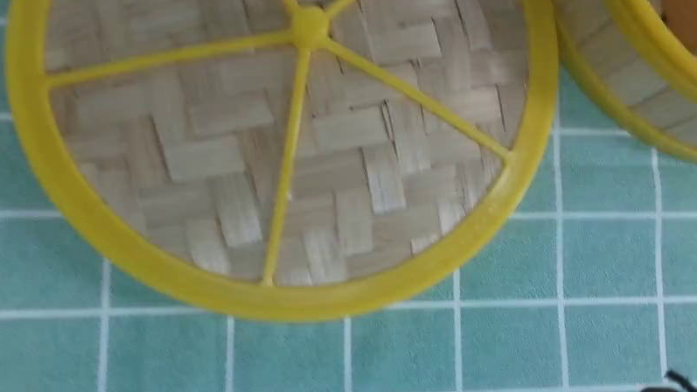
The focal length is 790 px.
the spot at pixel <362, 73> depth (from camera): 308 millimeters
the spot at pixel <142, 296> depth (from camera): 314 millimeters
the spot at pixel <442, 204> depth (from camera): 319 millimeters
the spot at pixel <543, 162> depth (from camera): 350 millimeters
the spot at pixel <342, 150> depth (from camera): 307 millimeters
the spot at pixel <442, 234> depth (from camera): 319 millimeters
